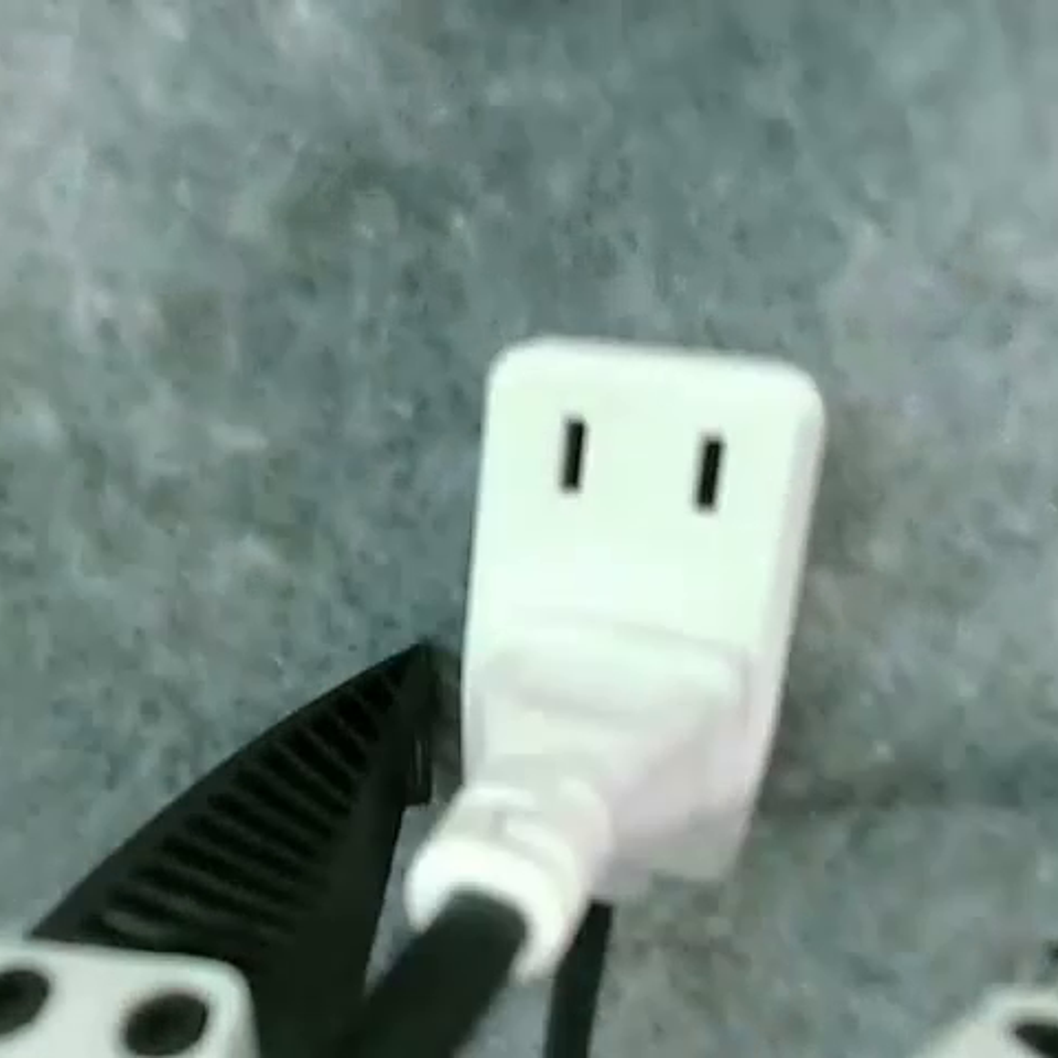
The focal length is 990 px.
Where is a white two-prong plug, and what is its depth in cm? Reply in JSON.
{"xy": [644, 494], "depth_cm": 9.7}
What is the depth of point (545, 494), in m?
0.100
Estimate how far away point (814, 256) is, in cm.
9.8
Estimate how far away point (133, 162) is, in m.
0.104
